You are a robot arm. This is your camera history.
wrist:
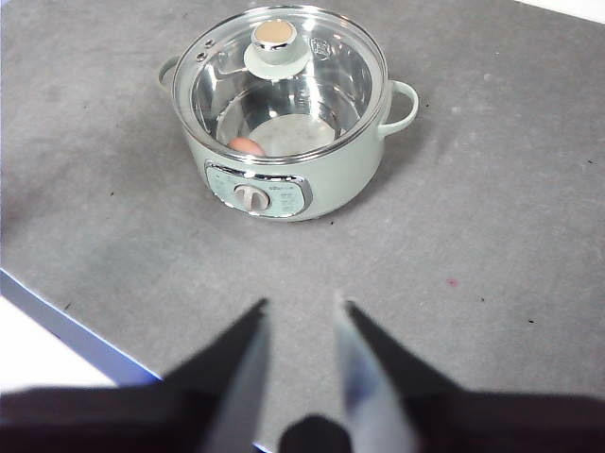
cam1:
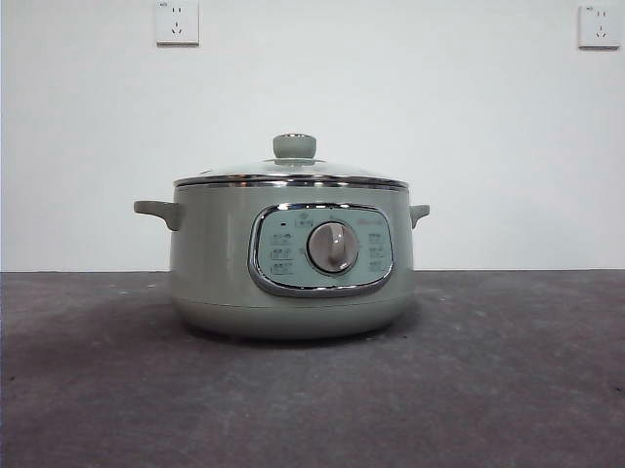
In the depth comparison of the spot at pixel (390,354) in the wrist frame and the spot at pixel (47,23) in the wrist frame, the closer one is the spot at pixel (390,354) in the wrist frame.
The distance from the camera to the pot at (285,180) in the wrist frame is 17.2 in.
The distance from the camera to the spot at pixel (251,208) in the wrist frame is 18.4 in.
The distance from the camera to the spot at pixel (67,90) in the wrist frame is 26.6 in.
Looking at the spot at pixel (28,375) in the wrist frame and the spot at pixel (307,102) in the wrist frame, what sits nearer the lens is the spot at pixel (28,375) in the wrist frame.
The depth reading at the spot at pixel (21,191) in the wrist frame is 23.2 in.
